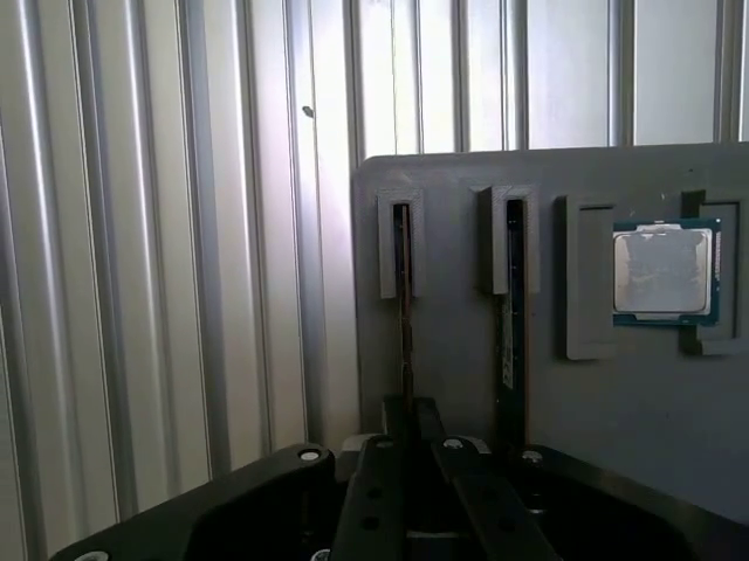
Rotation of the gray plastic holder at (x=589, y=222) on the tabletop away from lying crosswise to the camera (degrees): 89°
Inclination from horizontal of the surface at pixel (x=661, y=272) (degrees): 10°
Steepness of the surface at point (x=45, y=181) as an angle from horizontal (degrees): 0°
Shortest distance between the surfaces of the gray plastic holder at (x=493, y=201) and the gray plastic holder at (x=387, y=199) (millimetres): 19 mm
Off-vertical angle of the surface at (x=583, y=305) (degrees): 89°
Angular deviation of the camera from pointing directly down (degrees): 4°
